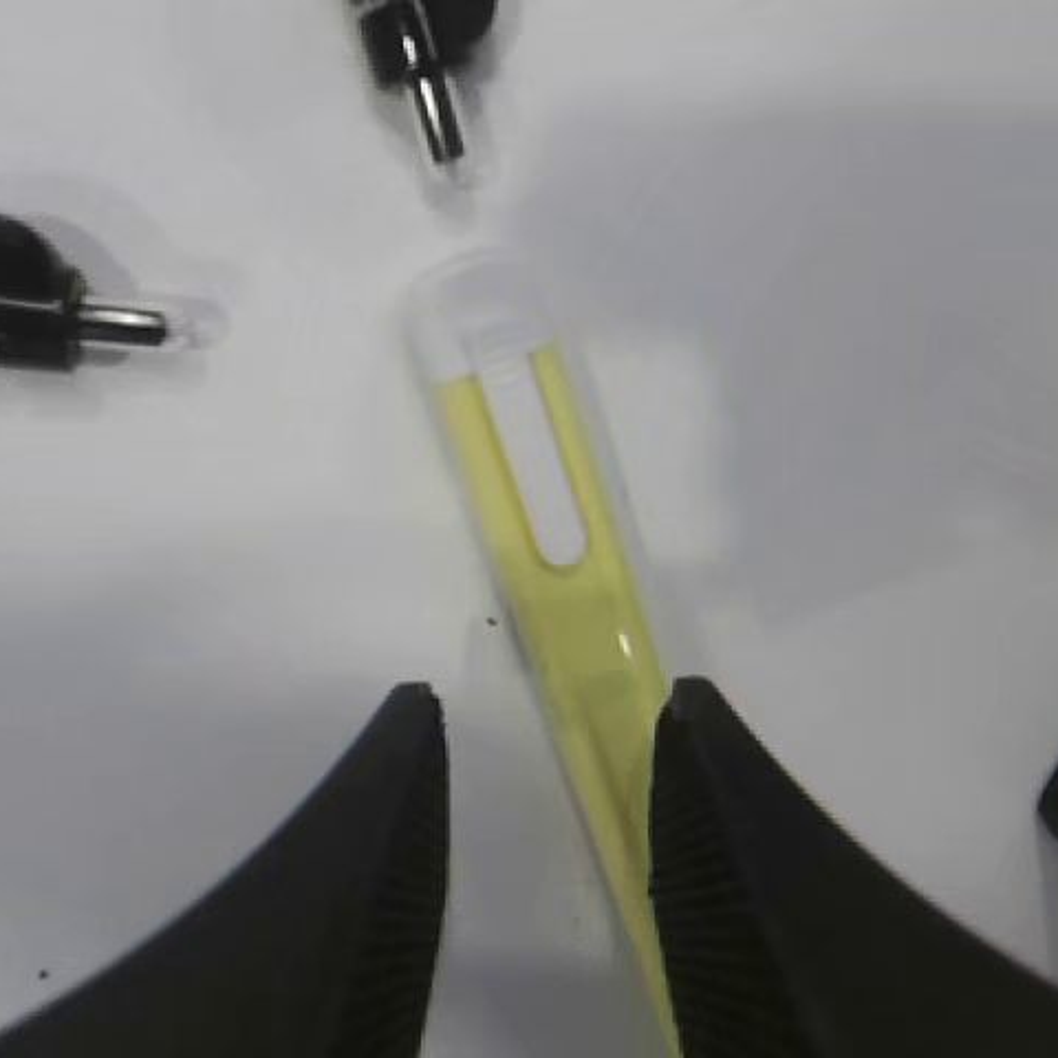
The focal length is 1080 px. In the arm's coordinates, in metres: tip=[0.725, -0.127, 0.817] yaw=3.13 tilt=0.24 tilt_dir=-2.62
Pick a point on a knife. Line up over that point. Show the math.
Knife: at (543, 554)
Spot straight below the gripper: (520, 657)
Offset right in the picture ~ 0.002 m
Offset up in the picture ~ 0.014 m
Picture right, in the arm's axes = (cos(yaw), sin(yaw)) = (cos(3.13), sin(3.13)) = (-1.000, 0.012)
Picture up, in the arm's axes = (-sin(yaw), cos(yaw)) = (-0.012, -1.000)
Move = offset right * picture right + offset up * picture up = 0.002 * (-1.000, 0.012) + 0.014 * (-0.012, -1.000) = (-0.002, -0.014) m
Goal = tip + move = (0.725, -0.127) + (-0.002, -0.014) = (0.723, -0.141) m
Length of the move = sqrt((-0.002)**2 + (-0.014)**2) = 0.014 m
Lined up before the move (within 0.02 m)? 0.014 < 0.02, so yes
